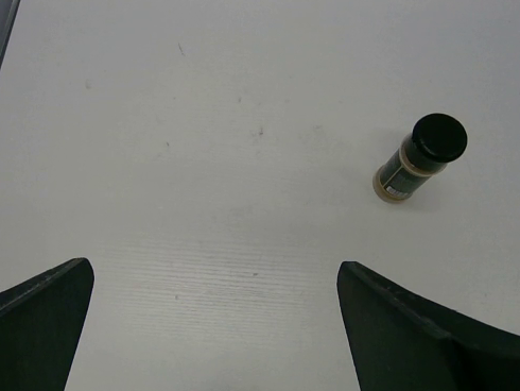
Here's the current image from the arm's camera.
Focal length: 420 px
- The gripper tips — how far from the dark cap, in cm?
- approximately 23.8 centimetres
